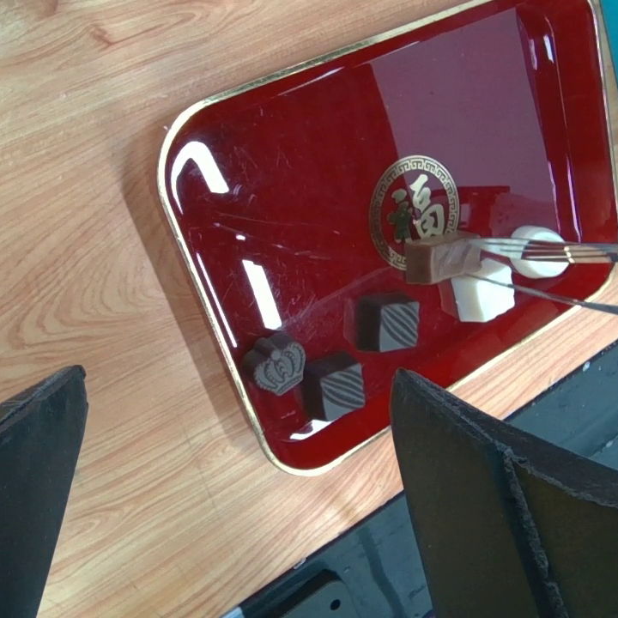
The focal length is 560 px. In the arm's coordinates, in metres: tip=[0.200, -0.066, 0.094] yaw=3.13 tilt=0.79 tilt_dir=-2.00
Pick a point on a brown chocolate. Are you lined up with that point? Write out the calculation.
Brown chocolate: at (439, 258)
Spot straight below the gripper: (155, 326)
Error right in the picture: about 0.134 m
Error up in the picture: about 0.027 m
Picture right, in the arm's axes = (cos(yaw), sin(yaw)) = (cos(3.13), sin(3.13)) = (-1.000, 0.012)
Picture up, in the arm's axes = (-sin(yaw), cos(yaw)) = (-0.012, -1.000)
Move = error right * picture right + error up * picture up = 0.134 * (-1.000, 0.012) + 0.027 * (-0.012, -1.000) = (-0.134, -0.025) m
Goal = tip + move = (0.200, -0.066) + (-0.134, -0.025) = (0.066, -0.091) m
Distance to move = sqrt((-0.134)^2 + (-0.025)^2) = 0.136 m
Lined up (within 0.02 m)? 0.136 >= 0.02, so no
